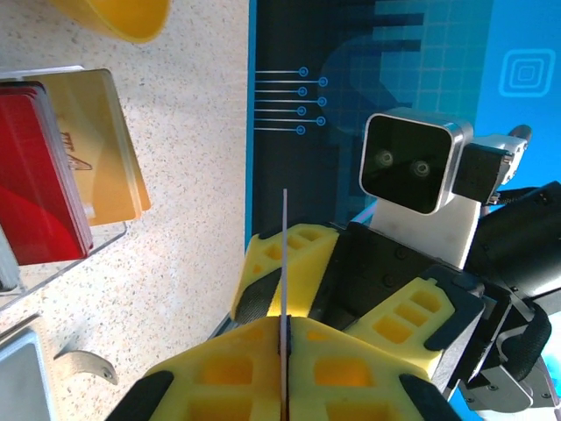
If the robot shifts sideways to the camera's right, does it go away from or toward the gold credit card near column 96, row 138?
away from

Taking rightward in the camera view as positive, is the sideways position of the gold credit card near column 96, row 138 minus that of the gripper negative or positive?
negative

Which side edge of the image is the red credit card near column 38, row 223 close to, right or left?
left

